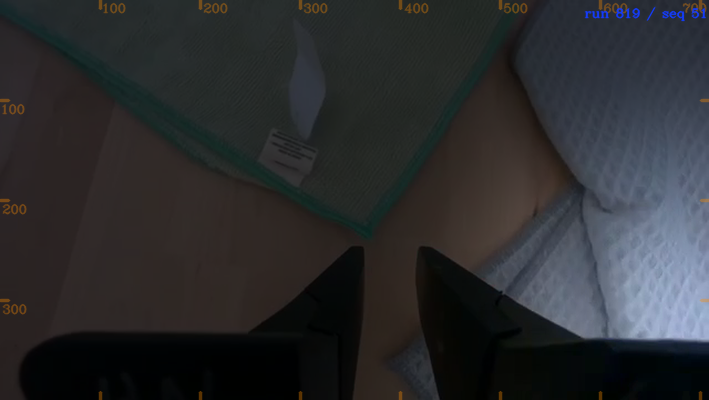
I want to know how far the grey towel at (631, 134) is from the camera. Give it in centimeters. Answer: I'd estimate 17.7 centimetres.
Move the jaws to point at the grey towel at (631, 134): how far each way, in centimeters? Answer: Move 12.7 centimetres to the right and 2.8 centimetres up to align with the grey towel at (631, 134).
